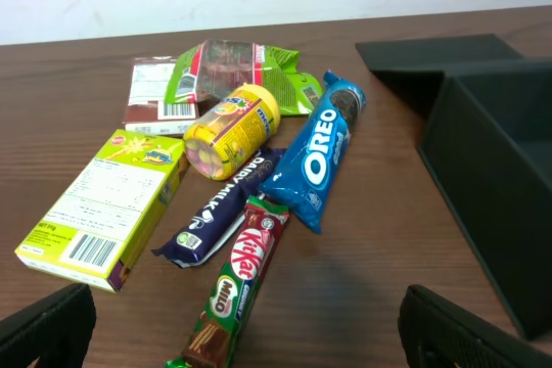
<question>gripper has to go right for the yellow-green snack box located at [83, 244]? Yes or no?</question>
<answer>No.</answer>
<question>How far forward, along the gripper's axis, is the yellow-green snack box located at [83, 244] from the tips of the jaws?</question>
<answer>12.5cm.</answer>
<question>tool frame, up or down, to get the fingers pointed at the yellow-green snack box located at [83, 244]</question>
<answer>Down.</answer>
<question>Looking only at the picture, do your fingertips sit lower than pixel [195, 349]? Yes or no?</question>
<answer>No.</answer>
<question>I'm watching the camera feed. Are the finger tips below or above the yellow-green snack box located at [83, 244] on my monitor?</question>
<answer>Below.</answer>
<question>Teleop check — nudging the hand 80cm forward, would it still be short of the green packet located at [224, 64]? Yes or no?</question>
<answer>No.</answer>
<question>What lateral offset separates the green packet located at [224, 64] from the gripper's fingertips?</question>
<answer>2.4cm left.</answer>
